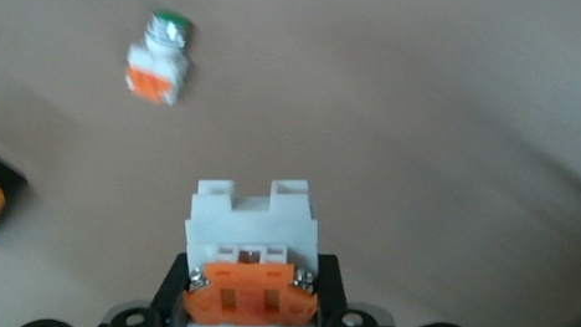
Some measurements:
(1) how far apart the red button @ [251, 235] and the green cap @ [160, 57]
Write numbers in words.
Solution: ten inches
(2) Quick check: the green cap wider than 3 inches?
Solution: no
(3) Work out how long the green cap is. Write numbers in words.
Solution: three inches
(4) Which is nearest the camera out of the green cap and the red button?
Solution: the red button
